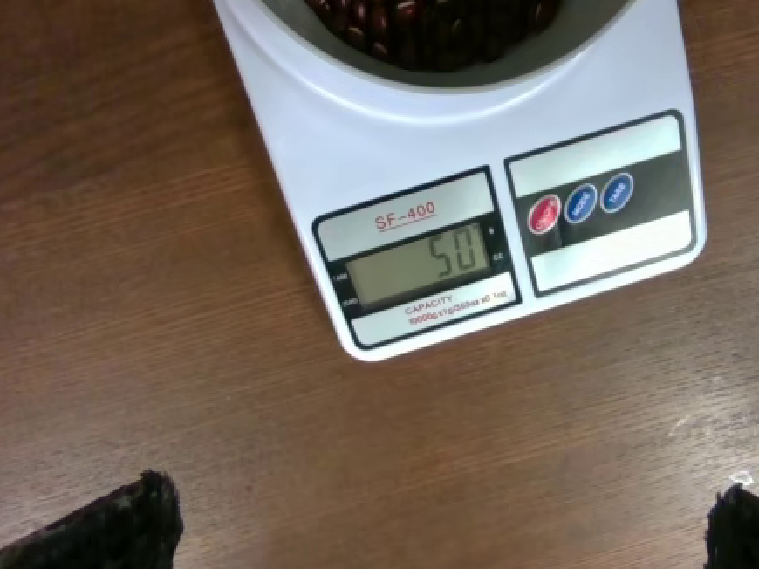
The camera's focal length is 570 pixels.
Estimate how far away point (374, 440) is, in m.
0.253
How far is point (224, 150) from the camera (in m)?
0.219
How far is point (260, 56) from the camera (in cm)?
19.0
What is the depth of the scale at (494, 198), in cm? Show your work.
Real size ≈ 15.2 cm
Edge pixels: (282, 185), (686, 64)
Size in the image = √((686 - 282)² + (185 - 64)²) = 422 px
Depth = focal length · real size / size in the image = 570 · 15.2 / 422 = 20.5 cm
